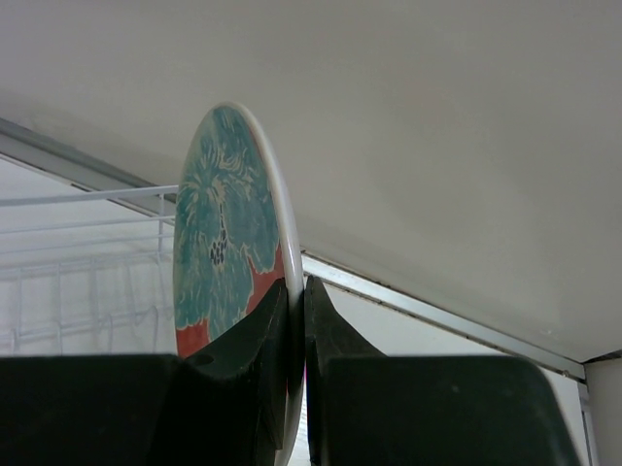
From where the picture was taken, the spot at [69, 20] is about 299 millimeters away.
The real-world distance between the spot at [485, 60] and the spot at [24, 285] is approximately 433 millimeters.
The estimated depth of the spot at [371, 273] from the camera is 496 millimeters.
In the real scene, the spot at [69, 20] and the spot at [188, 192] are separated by 182 millimeters, point to point.
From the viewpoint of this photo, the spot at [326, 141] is 341 millimeters away.
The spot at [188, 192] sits 257 millimeters from the camera.
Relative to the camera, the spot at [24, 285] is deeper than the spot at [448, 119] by 60 millimeters.
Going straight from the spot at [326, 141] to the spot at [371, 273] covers 214 millimeters.
